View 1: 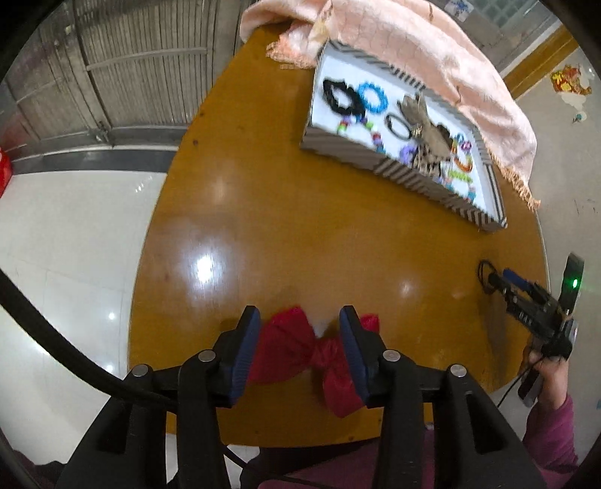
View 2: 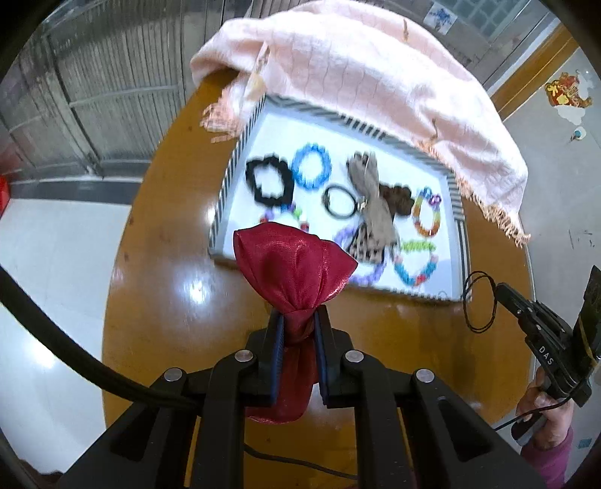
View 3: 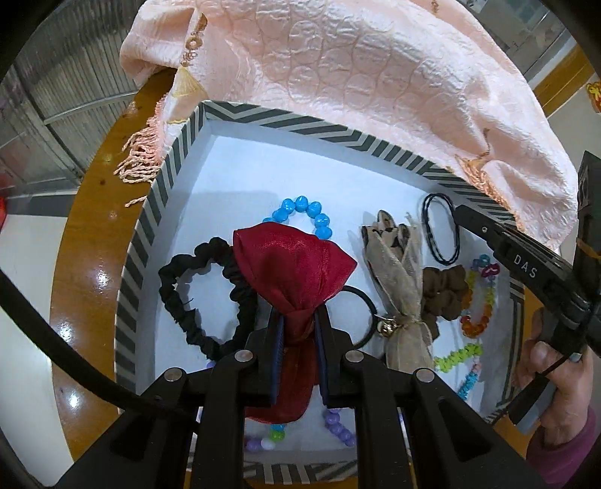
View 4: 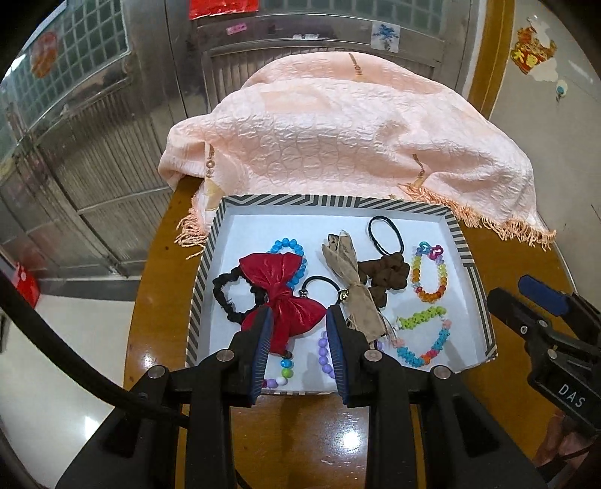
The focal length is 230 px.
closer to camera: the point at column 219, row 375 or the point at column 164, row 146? point at column 219, row 375
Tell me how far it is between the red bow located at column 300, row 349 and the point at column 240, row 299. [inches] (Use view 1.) 2.3
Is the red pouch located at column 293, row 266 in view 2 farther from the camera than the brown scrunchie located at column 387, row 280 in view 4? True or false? false
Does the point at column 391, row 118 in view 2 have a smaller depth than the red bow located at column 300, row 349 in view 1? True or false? false
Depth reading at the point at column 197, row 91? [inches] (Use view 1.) 27.2
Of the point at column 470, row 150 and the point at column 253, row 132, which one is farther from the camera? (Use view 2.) point at column 470, row 150
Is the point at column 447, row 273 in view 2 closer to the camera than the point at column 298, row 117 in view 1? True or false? false
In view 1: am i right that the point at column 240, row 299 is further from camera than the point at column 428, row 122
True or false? false
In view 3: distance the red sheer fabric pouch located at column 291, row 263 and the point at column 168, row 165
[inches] 3.7
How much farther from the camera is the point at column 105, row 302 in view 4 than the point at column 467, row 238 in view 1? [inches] 31.6
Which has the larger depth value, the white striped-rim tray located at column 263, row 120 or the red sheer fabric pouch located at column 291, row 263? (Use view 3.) white striped-rim tray
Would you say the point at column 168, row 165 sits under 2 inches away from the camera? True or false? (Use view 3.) false
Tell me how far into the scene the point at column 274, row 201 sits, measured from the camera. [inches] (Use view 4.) 11.6
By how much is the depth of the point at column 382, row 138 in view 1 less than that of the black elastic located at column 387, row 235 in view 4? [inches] 2.2
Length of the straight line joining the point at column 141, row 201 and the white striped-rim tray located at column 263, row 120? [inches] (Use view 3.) 4.3
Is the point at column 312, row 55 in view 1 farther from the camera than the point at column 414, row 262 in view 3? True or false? true
